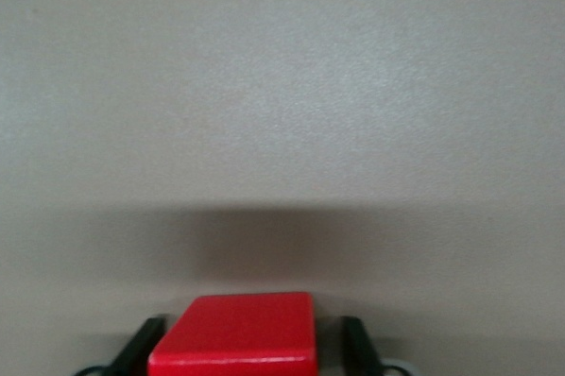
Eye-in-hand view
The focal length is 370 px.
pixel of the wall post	No wall post in this image
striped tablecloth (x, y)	Not in frame
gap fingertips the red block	7.2 centimeters
